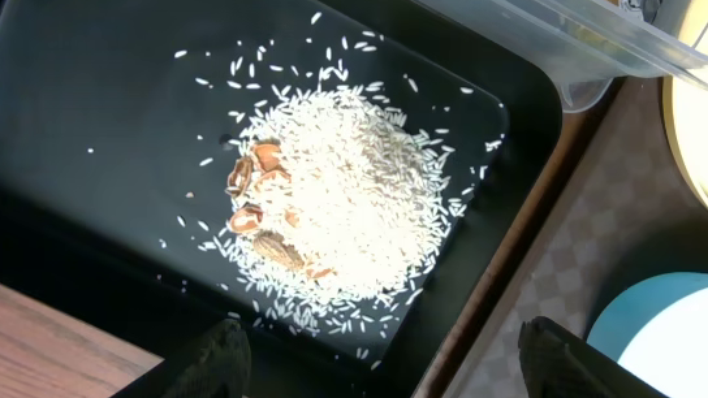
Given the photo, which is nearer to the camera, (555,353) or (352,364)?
(555,353)

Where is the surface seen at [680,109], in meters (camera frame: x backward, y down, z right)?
(-0.195, -0.044, 0.160)

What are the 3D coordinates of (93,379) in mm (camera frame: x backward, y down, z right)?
(-245, 100, -145)

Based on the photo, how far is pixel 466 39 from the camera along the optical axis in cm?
17.4

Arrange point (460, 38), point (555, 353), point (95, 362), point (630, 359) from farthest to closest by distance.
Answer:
point (95, 362)
point (630, 359)
point (460, 38)
point (555, 353)

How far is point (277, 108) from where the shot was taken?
21.2 centimetres

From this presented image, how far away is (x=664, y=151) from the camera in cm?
20.6

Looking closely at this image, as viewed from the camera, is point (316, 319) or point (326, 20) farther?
point (316, 319)

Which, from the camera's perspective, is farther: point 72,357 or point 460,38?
point 72,357

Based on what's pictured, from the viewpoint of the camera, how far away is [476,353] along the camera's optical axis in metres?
0.226

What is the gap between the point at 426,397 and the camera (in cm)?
23.5

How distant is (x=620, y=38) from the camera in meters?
0.111

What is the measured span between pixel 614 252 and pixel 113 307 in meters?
0.251

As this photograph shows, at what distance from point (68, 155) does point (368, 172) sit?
154mm

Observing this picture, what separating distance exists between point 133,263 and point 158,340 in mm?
51

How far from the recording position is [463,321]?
0.745 ft

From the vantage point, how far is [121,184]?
0.223 meters

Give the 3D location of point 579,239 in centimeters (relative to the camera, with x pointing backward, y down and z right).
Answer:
(-21.5, 2.2, 11.9)

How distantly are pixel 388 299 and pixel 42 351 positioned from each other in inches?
7.60

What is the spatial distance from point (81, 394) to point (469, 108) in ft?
0.866

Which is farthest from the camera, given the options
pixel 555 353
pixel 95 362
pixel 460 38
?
pixel 95 362

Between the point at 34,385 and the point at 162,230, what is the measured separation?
0.392ft

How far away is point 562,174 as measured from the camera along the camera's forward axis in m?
0.211
